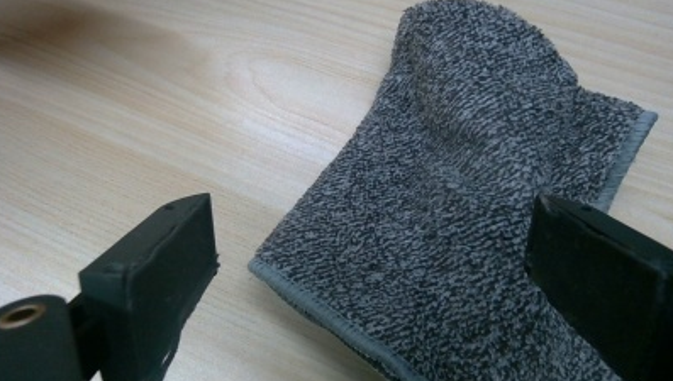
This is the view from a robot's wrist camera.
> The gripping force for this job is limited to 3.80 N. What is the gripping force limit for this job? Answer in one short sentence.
The gripping force limit is 3.80 N.
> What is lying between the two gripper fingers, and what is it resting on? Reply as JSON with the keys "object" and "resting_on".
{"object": "dark grey cloth", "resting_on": "light wood-grain surface"}
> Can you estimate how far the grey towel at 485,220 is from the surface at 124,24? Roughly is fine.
22 cm.
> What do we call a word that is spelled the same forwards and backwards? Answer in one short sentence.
It is called a palindrome.
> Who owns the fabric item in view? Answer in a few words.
Can't tell from the photo
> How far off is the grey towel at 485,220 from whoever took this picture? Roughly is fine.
12 cm.
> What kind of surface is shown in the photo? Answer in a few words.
A pale wood-grain surface
